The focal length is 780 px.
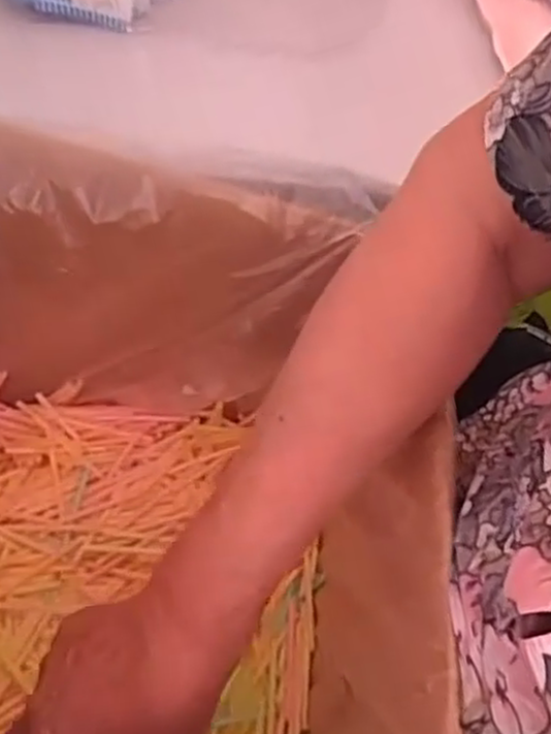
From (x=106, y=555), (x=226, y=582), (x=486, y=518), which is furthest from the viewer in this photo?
(x=106, y=555)

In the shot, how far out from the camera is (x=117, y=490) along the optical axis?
19.75 inches

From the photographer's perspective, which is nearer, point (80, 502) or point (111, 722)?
point (111, 722)

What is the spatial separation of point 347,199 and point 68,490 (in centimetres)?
26.0

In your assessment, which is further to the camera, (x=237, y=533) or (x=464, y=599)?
(x=237, y=533)

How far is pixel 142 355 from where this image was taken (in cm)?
47.8

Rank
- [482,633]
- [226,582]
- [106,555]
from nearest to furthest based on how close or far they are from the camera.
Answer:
[482,633], [226,582], [106,555]

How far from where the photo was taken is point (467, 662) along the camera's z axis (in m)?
0.265

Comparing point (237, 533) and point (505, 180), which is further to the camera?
point (237, 533)

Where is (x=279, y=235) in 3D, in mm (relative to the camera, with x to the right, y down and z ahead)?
(2, -67, 393)

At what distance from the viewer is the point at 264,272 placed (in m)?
0.407

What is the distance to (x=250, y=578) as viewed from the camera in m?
0.324

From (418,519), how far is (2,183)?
0.251 m

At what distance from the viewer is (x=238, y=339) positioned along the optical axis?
1.434 feet

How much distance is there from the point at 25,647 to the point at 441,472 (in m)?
0.266

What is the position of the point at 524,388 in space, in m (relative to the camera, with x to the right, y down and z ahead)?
(0.132, 0.011, 0.404)

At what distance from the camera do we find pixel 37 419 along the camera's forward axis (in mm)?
522

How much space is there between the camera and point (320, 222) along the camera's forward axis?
1.299 ft

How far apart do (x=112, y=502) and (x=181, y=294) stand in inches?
6.05

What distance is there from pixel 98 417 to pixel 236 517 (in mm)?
227

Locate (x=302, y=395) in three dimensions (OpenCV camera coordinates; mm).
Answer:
(11, 12, 320)

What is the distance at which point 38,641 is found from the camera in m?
0.454
